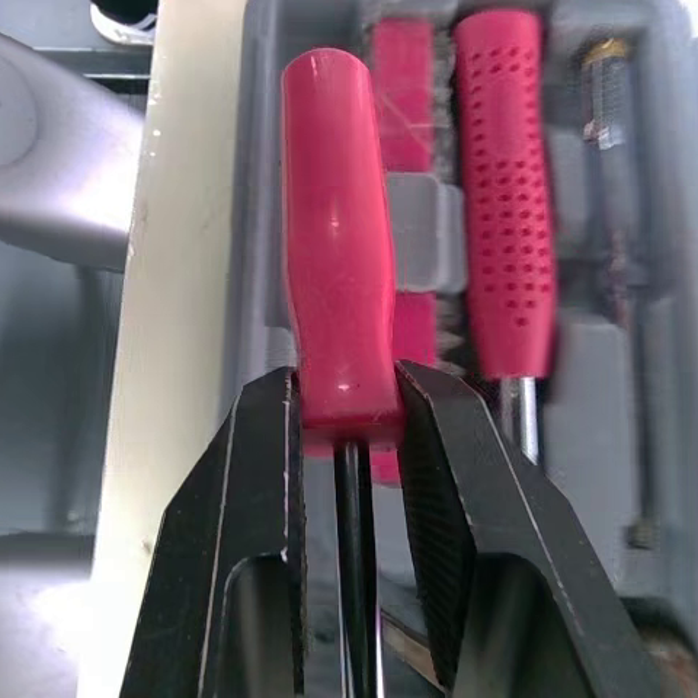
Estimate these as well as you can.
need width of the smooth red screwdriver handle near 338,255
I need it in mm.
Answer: 19mm
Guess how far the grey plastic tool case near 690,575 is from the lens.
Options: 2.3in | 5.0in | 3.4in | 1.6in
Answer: 5.0in
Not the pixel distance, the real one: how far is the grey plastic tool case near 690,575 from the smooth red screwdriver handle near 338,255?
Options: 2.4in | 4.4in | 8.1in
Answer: 4.4in
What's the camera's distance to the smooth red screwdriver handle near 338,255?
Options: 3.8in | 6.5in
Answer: 3.8in
